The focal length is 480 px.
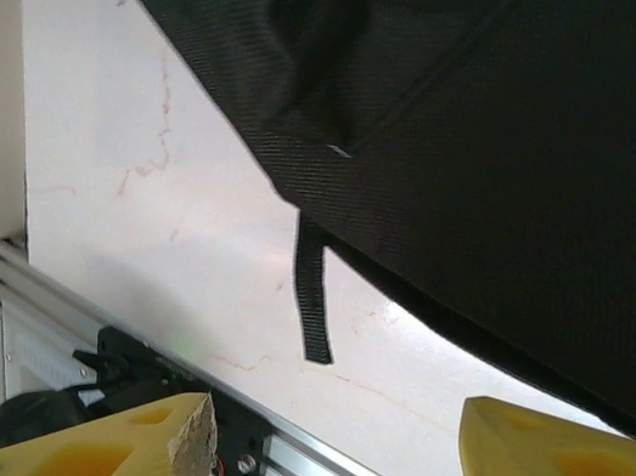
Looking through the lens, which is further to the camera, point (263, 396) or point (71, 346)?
point (71, 346)

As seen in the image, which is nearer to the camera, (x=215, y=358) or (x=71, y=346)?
(x=215, y=358)

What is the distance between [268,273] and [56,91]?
27.3 cm

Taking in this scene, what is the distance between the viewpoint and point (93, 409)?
0.35 m

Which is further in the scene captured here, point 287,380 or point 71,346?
point 71,346

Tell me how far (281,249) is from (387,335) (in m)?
0.09

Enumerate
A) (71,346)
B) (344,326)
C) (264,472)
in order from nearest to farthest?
(344,326) < (264,472) < (71,346)

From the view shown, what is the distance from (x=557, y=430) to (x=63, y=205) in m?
0.47

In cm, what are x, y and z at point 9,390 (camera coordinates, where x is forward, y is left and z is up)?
(59.3, 38.3, -18.9)

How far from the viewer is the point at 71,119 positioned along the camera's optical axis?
1.393 ft

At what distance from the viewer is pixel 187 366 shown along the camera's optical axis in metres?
0.39

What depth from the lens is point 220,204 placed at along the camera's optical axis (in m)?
0.34

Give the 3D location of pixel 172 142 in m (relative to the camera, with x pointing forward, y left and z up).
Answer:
(0.357, 0.108, 0.071)

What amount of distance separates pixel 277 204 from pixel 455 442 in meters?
0.18

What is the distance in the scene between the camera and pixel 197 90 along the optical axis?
13.15 inches

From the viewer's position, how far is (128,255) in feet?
1.35

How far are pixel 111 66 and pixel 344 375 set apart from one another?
0.978 ft

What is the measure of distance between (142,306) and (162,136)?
14.7cm

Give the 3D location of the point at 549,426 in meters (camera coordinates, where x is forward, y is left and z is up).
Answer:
(0.075, -0.037, -0.031)

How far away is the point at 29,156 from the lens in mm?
474

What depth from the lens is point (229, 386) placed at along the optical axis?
1.204ft

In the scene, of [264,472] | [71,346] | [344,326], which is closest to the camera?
[344,326]

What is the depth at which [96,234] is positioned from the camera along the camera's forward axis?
0.43 meters
